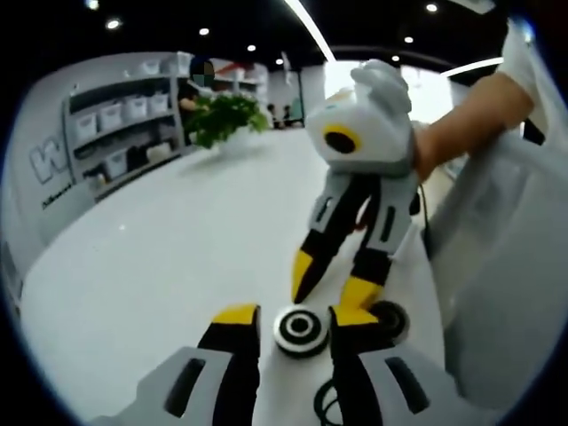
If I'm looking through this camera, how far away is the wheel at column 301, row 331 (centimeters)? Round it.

12 centimeters

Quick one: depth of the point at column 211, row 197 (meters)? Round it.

0.40 meters

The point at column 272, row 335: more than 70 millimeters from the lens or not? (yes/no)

yes

